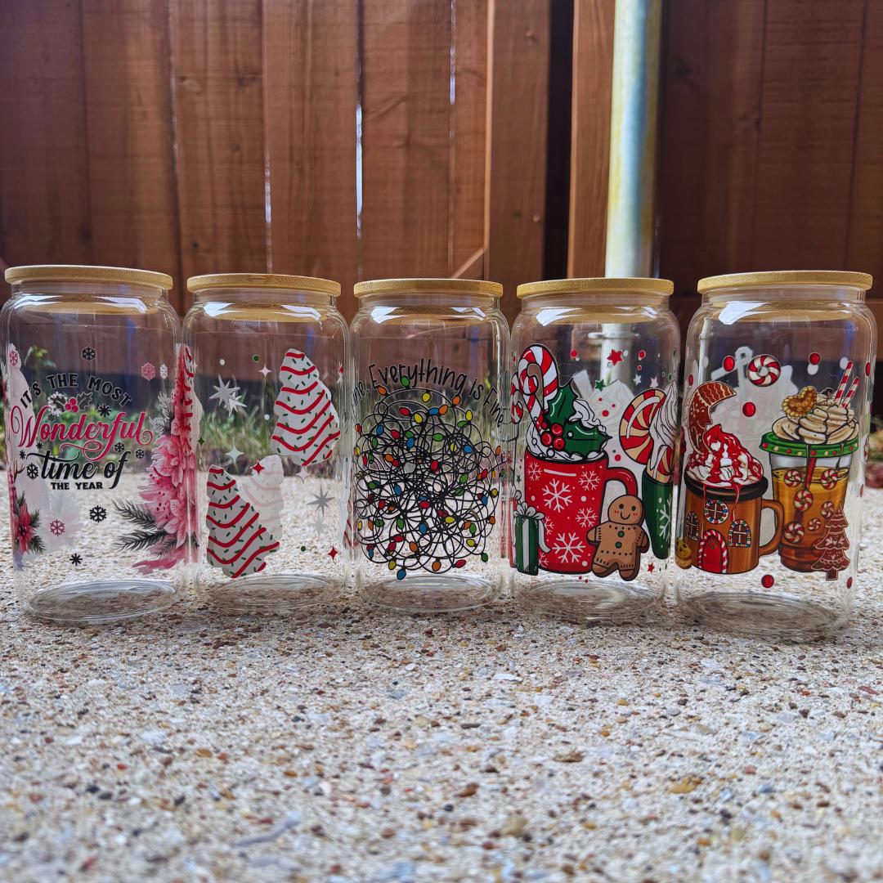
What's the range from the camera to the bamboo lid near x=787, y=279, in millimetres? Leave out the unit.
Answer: 452
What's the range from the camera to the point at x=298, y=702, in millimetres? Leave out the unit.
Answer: 412
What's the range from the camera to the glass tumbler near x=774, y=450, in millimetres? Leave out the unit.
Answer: 464
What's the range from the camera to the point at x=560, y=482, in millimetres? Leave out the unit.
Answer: 482
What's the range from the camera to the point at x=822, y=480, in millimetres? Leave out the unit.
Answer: 464
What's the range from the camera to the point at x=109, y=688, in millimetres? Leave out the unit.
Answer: 420
